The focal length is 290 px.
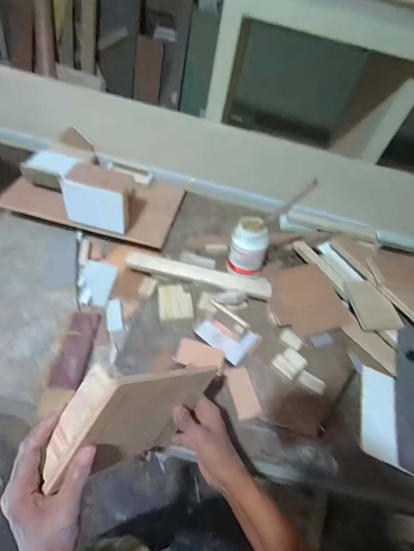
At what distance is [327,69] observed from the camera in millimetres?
1092

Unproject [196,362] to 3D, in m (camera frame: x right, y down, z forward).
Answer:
(-0.019, 0.157, 0.530)

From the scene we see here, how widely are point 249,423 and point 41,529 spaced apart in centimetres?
33.7

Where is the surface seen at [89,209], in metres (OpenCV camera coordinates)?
(-0.267, -0.151, 0.667)

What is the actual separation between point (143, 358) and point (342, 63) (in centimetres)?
118.9

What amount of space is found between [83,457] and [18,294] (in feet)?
1.69

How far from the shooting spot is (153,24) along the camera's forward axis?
2205 millimetres

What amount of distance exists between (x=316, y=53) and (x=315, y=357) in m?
1.15

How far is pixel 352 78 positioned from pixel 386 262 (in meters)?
0.65

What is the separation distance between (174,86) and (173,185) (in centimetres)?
180.2

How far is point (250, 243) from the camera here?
0.61m

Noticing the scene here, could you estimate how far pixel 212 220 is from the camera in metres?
0.81

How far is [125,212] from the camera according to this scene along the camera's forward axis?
26.26 inches

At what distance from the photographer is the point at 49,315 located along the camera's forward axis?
2.010 ft

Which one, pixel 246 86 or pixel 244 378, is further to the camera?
pixel 246 86

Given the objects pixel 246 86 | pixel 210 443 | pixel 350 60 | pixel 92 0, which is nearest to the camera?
pixel 210 443

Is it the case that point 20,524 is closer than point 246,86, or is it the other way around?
point 20,524

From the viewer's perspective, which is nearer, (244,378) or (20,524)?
(20,524)

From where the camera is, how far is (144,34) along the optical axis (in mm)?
2280

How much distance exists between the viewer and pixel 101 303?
636 millimetres

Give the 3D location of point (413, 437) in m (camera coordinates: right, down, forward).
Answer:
(0.363, 0.285, 0.514)

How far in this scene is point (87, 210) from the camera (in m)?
0.67

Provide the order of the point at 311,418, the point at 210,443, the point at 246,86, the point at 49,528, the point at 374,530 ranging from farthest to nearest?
1. the point at 246,86
2. the point at 374,530
3. the point at 311,418
4. the point at 210,443
5. the point at 49,528
